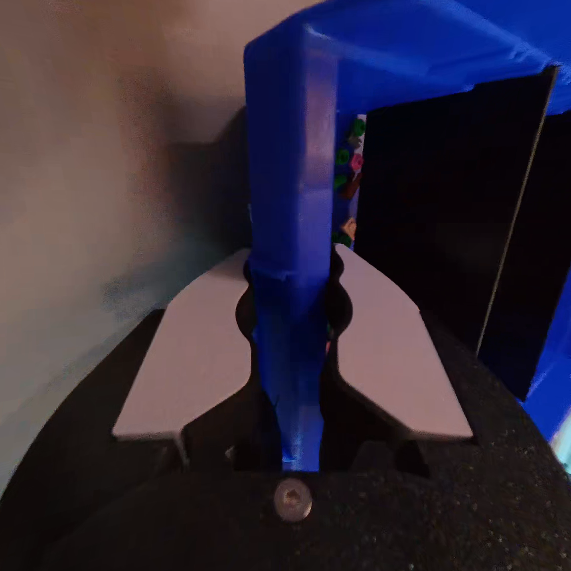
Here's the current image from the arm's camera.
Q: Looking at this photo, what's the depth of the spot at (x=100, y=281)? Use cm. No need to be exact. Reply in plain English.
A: Seen from the camera, the spot at (x=100, y=281) lies at a depth of 11 cm.
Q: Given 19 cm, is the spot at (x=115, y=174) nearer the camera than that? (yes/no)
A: Yes.
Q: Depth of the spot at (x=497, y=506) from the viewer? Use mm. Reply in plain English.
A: Measured from the camera, the spot at (x=497, y=506) is 52 mm away.
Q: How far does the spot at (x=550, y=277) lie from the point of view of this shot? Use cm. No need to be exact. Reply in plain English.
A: Seen from the camera, the spot at (x=550, y=277) lies at a depth of 20 cm.
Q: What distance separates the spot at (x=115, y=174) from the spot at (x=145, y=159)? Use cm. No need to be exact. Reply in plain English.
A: The distance of the spot at (x=115, y=174) from the spot at (x=145, y=159) is about 1 cm.
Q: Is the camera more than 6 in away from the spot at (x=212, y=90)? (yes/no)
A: No.
